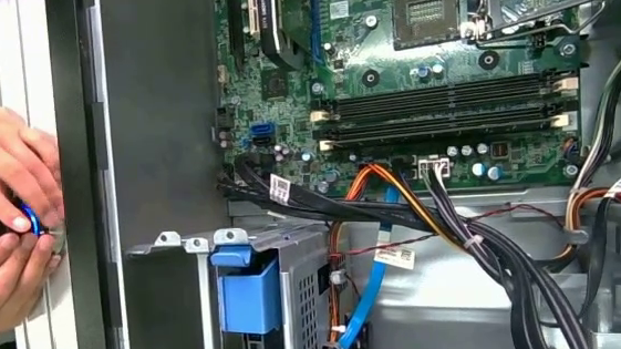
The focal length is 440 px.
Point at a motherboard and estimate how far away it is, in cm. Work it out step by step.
Location: (401, 61)
Edges: (217, 73), (578, 73)
Span in the image = 578 − 217 = 361 px
Actual span ≈ 24.2 cm
Depth = focal length × actual span ÷ span in the image = 440 × 24.2 ÷ 361 = 29.5 cm
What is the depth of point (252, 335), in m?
0.20
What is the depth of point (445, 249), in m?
0.32
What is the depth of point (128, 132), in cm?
22.7
